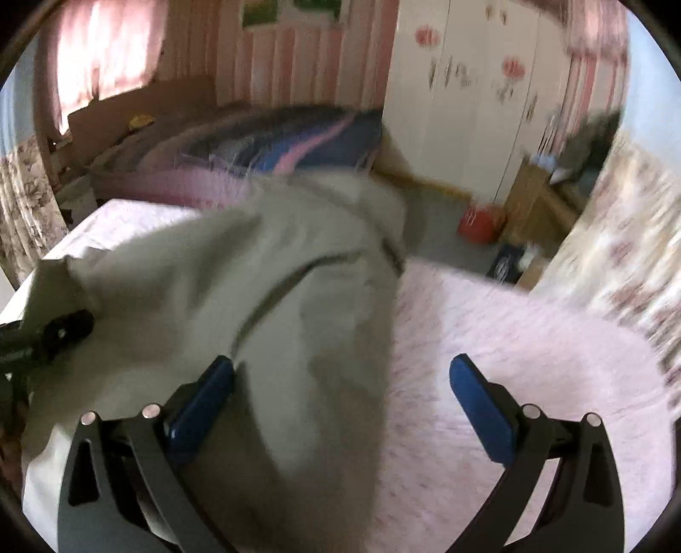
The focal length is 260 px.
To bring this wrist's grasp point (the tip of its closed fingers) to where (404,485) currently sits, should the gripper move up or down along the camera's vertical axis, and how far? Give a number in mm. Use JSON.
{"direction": "down", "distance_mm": 85}

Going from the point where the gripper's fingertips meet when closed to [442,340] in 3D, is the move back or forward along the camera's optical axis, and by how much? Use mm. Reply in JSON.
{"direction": "forward", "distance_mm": 67}

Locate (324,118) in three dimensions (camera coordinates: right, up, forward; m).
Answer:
(-0.126, 1.248, 1.752)

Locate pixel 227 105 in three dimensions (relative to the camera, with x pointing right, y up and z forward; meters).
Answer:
(-1.303, 1.986, 2.297)

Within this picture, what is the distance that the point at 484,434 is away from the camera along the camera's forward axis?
70mm

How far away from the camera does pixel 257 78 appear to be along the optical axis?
2.273m

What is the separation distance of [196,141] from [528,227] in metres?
2.041

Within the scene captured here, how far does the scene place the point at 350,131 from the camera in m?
1.492

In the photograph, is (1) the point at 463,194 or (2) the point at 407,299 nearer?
(2) the point at 407,299

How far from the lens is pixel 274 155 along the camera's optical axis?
103.0 cm

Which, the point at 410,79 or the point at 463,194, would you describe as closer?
the point at 410,79

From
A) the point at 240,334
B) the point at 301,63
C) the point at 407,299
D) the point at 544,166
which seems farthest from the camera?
the point at 301,63

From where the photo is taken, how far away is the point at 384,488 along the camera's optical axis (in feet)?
0.376

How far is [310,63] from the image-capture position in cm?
209.3

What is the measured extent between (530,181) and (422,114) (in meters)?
1.072

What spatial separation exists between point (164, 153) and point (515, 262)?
1.999m

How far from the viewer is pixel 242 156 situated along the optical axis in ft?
3.359

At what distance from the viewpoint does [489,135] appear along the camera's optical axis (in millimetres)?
1731

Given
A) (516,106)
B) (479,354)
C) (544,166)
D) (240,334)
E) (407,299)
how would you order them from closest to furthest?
(240,334) < (479,354) < (407,299) < (544,166) < (516,106)

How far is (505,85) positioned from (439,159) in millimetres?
975

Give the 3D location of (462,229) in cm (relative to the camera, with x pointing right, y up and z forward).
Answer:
(86.0, 35.5, 169.1)

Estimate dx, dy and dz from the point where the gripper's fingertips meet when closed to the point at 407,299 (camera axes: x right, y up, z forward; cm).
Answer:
(5.7, 1.9, 9.6)

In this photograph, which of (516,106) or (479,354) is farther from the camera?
(516,106)

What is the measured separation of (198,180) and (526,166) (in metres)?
1.947

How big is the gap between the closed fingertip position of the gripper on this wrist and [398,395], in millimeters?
63

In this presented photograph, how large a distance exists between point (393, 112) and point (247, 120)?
3.924ft

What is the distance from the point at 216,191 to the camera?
1.103m
